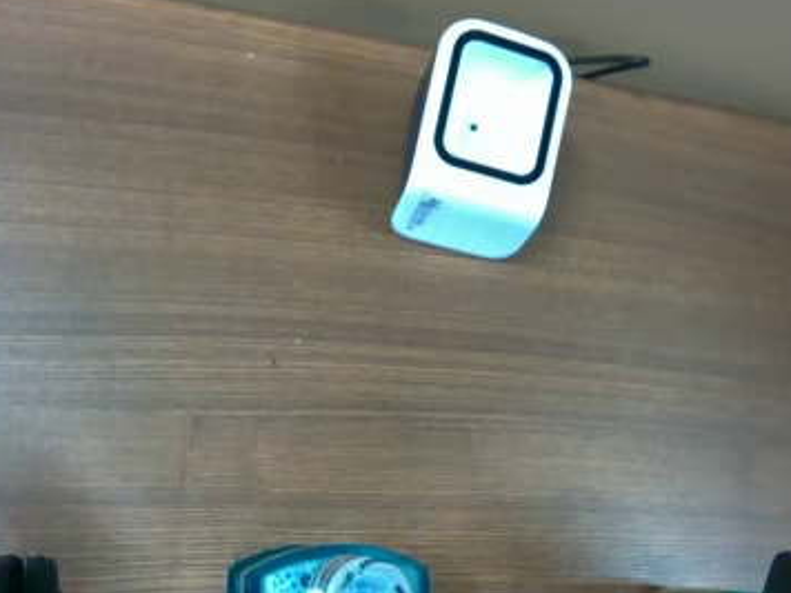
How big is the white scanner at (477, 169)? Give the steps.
Real size: about 14.0 cm
Edge pixels: (461, 253), (506, 30)
Size in pixels = sqrt((506 - 461)^2 + (253 - 30)^2) = 227 px
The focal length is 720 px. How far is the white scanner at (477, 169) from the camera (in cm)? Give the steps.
Depth = focal length * real size / size in pixels = 720 * 14.0 / 227 = 44.4 cm
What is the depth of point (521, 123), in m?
0.44
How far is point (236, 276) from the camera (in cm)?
44.4
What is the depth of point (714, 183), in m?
0.58
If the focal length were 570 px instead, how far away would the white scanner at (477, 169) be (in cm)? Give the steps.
Depth = focal length * real size / size in pixels = 570 * 14.0 / 227 = 35.2 cm
